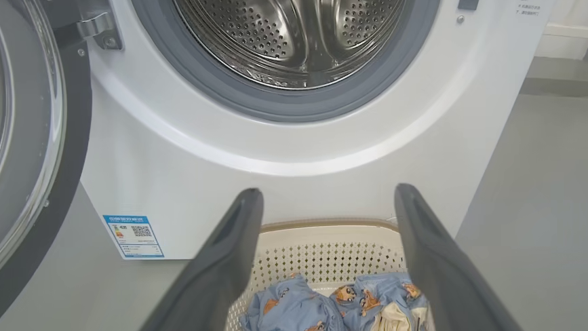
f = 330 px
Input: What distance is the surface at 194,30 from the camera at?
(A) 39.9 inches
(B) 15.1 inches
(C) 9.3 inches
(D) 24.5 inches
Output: B
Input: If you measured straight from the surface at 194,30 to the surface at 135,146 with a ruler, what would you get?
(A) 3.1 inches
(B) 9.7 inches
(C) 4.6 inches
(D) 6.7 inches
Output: D
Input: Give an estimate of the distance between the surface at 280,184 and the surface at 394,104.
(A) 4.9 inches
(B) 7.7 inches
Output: B
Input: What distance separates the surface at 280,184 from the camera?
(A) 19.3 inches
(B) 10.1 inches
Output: A
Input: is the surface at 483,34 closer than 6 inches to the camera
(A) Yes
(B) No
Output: B
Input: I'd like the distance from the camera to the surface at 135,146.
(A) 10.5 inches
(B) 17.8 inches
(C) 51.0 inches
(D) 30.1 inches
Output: B
